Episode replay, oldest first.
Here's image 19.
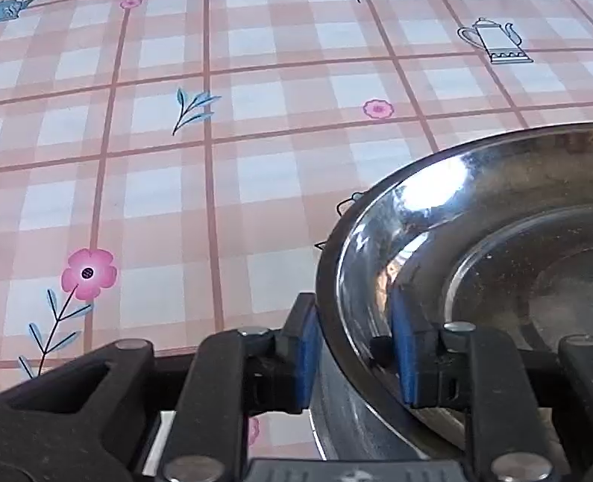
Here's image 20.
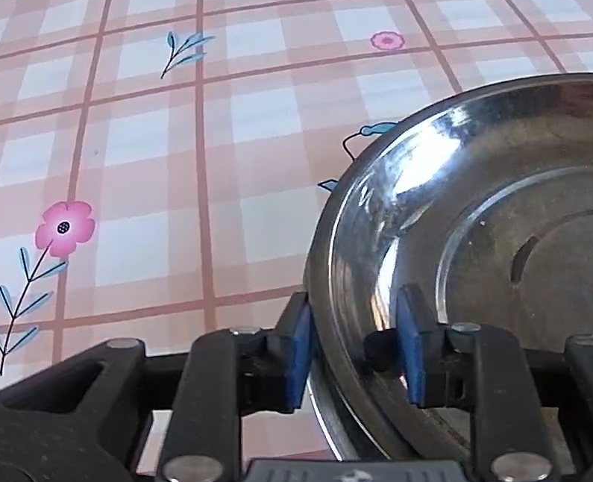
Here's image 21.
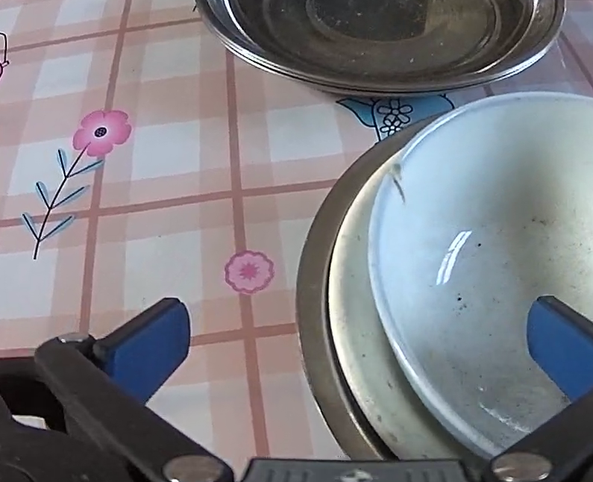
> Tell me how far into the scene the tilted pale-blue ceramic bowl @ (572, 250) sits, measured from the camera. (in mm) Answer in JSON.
{"value_mm": 160}
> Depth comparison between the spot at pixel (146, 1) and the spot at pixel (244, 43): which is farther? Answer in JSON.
{"value": "spot at pixel (146, 1)"}
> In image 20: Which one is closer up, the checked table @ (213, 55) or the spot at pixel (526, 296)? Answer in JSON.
{"value": "spot at pixel (526, 296)"}
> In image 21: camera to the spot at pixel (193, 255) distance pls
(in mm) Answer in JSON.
{"value_mm": 229}
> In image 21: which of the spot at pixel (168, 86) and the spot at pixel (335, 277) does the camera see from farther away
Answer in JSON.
{"value": "spot at pixel (168, 86)"}
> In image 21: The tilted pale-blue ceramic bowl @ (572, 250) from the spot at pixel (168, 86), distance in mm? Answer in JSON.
{"value_mm": 216}
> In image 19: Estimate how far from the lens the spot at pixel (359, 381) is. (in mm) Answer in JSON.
{"value_mm": 132}
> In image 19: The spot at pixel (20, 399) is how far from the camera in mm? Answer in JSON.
{"value_mm": 79}
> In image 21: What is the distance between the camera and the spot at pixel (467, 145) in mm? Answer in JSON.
{"value_mm": 152}
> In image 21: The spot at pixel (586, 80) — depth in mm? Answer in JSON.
{"value_mm": 274}
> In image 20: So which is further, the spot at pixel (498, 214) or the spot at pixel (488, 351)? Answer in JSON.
{"value": "spot at pixel (498, 214)"}
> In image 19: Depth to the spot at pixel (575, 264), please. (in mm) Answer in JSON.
{"value_mm": 193}
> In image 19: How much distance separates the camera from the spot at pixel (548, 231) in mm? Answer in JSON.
{"value_mm": 203}
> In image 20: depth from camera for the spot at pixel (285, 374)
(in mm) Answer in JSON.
{"value_mm": 107}
